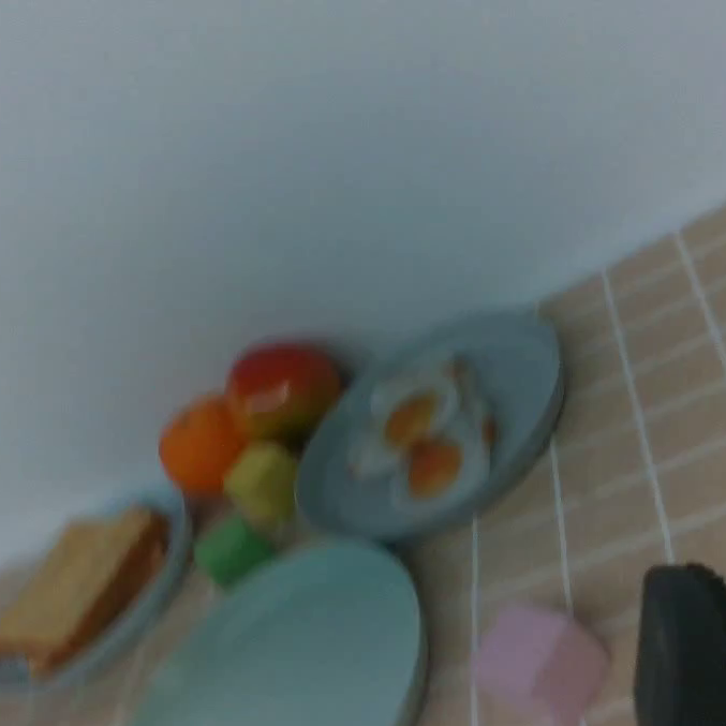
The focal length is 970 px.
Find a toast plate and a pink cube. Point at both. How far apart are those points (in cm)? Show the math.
Toast plate: at (4, 673), depth ≈ 67.0 cm
Pink cube: at (537, 661), depth ≈ 36.1 cm
Gap across the image ≈ 33.4 cm
Depth gap = 67.0 − 36.1 = 30.9 cm
Distance = √(gap across the image² + depth gap²) = √(33.4² + 30.9²) = 45.5 cm
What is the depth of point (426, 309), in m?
0.641
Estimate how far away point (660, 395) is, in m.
0.474
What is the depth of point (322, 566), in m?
0.526
